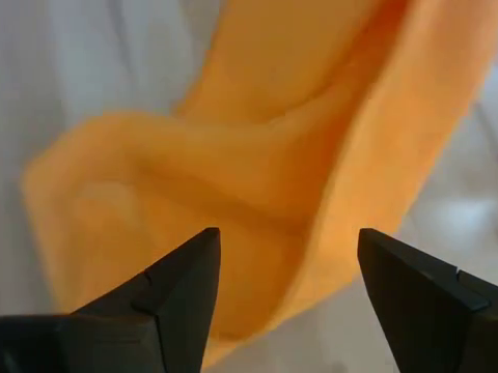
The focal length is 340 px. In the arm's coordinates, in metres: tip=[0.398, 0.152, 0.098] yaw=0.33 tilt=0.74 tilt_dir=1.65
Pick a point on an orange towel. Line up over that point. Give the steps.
Orange towel: at (287, 159)
Spot straight below the gripper: (249, 273)
Gap right in the picture: about 0.020 m
Gap up in the picture: about 0.066 m
Picture right, in the arm's axes = (cos(yaw), sin(yaw)) = (cos(0.33), sin(0.33)) = (0.946, 0.324)
Picture up, in the arm's axes = (-sin(yaw), cos(yaw)) = (-0.324, 0.946)
Move = gap right * picture right + gap up * picture up = 0.020 * (0.946, 0.324) + 0.066 * (-0.324, 0.946) = (-0.002, 0.069) m
Goal = tip + move = (0.398, 0.152) + (-0.002, 0.069) = (0.396, 0.221) m
Distance to move = sqrt((-0.002)^2 + 0.069^2) = 0.069 m
Lined up before moving (within 0.02 m)? 0.069 >= 0.02, so no
